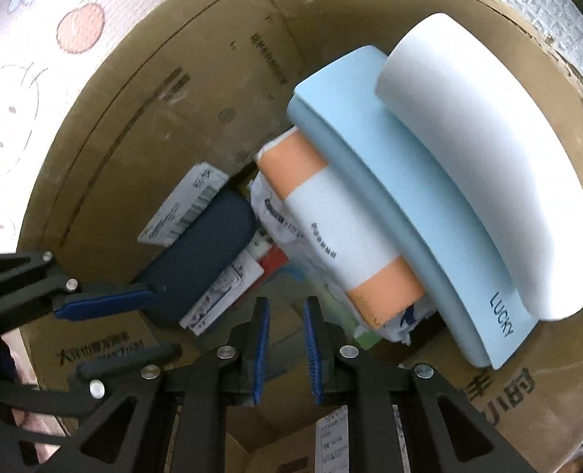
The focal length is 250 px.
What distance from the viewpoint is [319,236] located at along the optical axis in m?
0.111

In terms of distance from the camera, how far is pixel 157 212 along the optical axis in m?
0.144

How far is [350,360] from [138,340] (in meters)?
0.212

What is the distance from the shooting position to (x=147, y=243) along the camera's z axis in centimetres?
16.2

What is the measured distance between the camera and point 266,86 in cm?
11.6

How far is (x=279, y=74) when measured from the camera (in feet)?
0.372

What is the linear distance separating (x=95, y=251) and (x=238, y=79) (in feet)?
0.456

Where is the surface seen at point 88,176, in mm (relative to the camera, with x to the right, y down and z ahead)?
(-98, -29, 88)

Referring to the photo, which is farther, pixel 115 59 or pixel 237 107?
pixel 237 107

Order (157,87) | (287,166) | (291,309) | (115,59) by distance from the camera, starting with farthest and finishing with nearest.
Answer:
(291,309)
(287,166)
(157,87)
(115,59)

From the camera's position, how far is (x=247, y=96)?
0.115 metres

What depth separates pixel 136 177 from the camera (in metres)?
0.111

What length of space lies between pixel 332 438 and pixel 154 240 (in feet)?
0.626

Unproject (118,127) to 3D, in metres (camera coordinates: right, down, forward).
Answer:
(-0.076, -0.049, 0.082)

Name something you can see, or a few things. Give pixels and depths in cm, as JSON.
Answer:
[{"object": "box walls", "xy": [162, 87], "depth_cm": 8.2}, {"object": "dark blue case", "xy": [202, 249], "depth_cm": 18.6}, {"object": "orange-and-white pack", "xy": [344, 233], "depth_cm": 10.8}]

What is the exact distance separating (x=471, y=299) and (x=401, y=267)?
0.122 feet

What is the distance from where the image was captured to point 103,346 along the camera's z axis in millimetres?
153

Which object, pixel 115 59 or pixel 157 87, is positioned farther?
pixel 157 87
